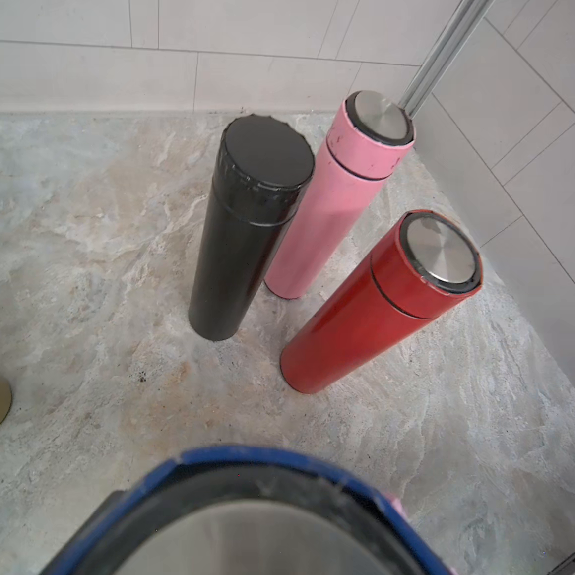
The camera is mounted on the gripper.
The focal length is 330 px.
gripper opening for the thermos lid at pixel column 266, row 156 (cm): 5.6
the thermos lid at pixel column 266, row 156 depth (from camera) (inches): 8.1
